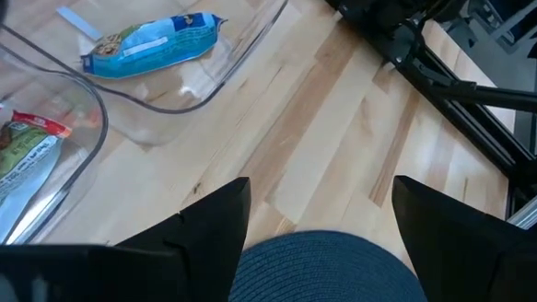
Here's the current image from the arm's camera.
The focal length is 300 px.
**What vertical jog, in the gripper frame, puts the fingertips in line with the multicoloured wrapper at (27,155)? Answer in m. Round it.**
Move the gripper 0.02 m down.

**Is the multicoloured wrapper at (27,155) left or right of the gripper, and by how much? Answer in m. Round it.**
That's 0.19 m to the left.

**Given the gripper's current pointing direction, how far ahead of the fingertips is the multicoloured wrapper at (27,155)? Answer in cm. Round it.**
8 cm or so.

